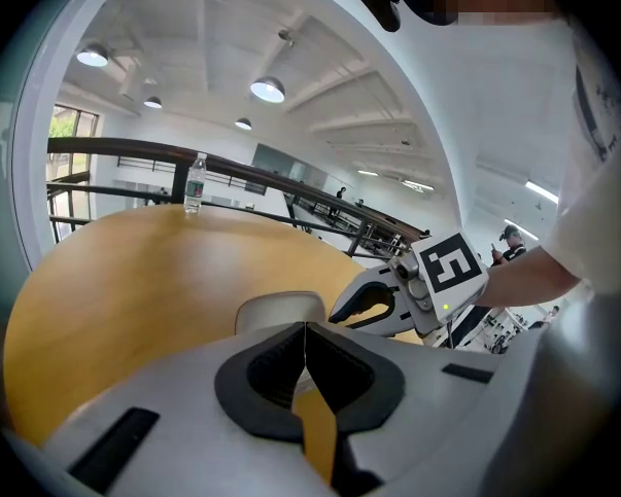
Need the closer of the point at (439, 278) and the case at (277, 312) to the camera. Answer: the point at (439, 278)
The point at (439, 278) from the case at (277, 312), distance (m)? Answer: about 0.205 m
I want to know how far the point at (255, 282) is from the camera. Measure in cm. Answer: about 31.8 cm
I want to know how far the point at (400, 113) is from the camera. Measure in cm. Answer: about 255.7 cm
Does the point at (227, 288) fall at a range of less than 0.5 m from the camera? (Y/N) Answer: Y
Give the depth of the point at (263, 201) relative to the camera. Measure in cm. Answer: about 488.9 cm
